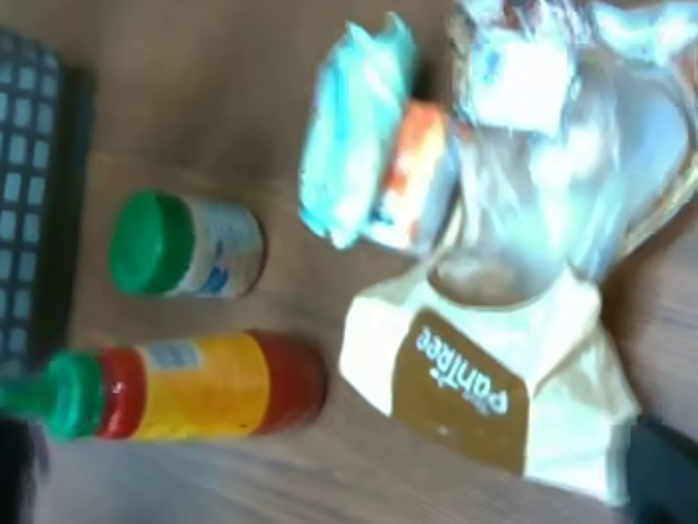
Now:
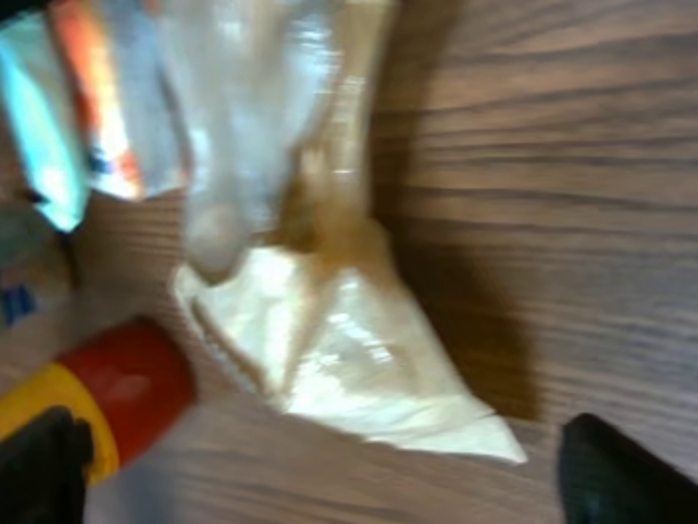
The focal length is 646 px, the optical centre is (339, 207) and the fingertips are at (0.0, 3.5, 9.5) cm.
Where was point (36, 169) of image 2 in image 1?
[323, 199]
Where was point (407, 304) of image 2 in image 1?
[618, 371]
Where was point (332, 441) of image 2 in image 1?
[435, 488]
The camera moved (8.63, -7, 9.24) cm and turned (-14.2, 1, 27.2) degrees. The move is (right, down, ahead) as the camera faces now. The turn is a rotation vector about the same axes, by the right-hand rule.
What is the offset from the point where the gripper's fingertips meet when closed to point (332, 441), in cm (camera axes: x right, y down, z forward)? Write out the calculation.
Match in image 1: (435, 488)
Lens distortion: small
Corrected for the turn = (435, 488) rotated by (14.2, -1, -27.2) degrees = (493, 252)
Disparity in y = 252 - 441 = -189 px
Pixels from centre = 252 - 207 = 45 px
Depth = (focal length · move down - pixels from centre · move ahead) / disparity = (646 · (-7) - 45 · 9.24) / (-189) = (-4522 - 415.8) / (-189) = -4937.8 / (-189) = 26.1 cm
Right of the camera = (x - centre x) · depth / focal length = (332 - 339) · 26.1 / 646 = -0.3 cm
Down from the camera = (y - centre y) · depth / focal length = (441 - 207) · 26.1 / 646 = 9.5 cm
Offset = (right, down, depth) - fingertips = (-0.3, 9.5, 26.1) - (0.0, 3.5, 9.5) = (-0.3, 6.0, 16.6) cm
Between the fingers? no
